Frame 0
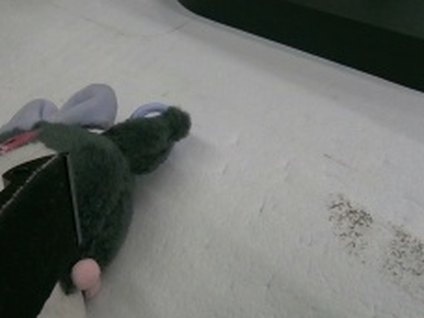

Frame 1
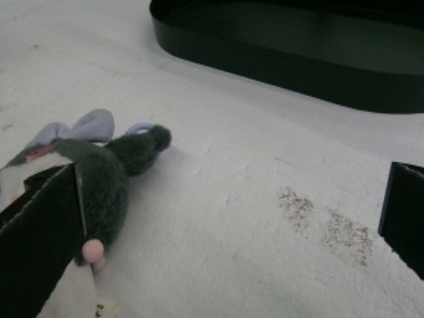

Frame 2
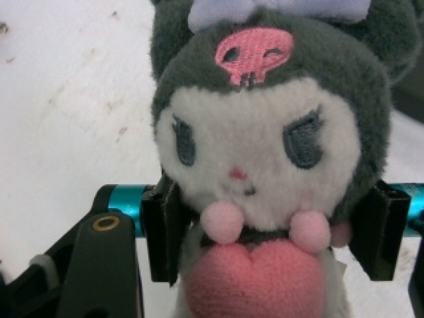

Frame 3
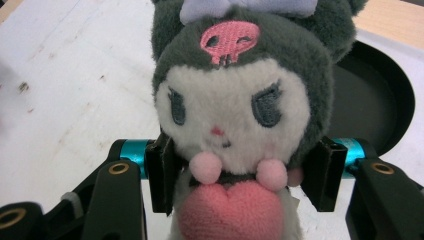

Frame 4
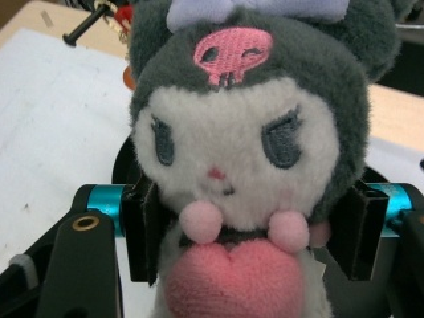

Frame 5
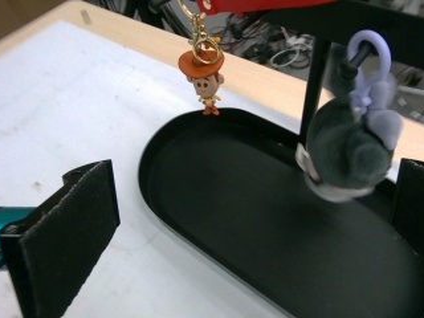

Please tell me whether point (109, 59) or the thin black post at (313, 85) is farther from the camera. Point (109, 59)
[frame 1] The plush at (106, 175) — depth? 14.0 cm
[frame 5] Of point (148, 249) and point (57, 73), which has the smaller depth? Point (148, 249)
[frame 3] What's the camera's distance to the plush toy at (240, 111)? 6.1 cm
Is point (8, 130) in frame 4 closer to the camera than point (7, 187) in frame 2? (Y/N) N
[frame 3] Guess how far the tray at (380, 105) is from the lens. 26.2 cm
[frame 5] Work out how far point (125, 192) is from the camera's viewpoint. 32.6 cm
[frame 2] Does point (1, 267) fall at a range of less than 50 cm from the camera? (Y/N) Y
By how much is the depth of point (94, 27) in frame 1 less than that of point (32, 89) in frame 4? 8.9 cm
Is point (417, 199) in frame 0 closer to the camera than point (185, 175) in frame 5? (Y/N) Y
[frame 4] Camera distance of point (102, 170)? 35.3 cm
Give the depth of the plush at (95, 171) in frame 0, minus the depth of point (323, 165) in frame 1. -5.6 cm
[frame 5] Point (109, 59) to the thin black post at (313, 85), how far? 37.0 cm
